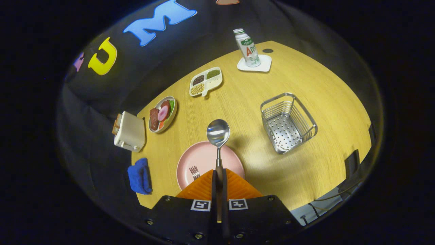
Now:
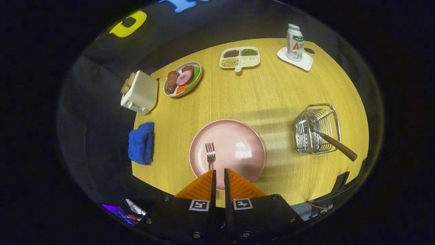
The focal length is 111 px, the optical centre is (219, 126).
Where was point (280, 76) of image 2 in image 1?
[242, 87]
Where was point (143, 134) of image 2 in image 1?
[138, 168]
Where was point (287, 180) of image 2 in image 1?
[281, 185]
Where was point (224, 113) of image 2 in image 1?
[200, 137]
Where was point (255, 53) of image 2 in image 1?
[218, 72]
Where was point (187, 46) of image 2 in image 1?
[161, 82]
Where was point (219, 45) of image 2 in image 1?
[188, 74]
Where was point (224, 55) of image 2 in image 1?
[193, 83]
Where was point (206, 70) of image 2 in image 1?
[180, 102]
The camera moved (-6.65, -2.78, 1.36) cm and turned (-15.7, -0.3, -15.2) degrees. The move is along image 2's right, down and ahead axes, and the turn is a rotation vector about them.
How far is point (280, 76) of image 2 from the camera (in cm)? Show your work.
In image 1: (242, 87)
Lens distortion: too large to triangulate
Depth ≈ 28.8 cm
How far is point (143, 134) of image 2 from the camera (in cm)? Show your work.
In image 1: (138, 168)
Lens distortion: too large to triangulate
Depth ≈ 36.0 cm
